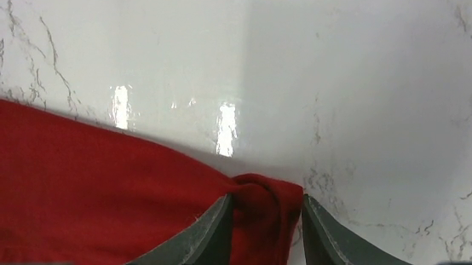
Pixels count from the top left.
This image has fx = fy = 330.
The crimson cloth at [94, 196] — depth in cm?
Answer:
19.1 centimeters
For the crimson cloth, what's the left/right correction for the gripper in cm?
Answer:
10.0 centimeters left
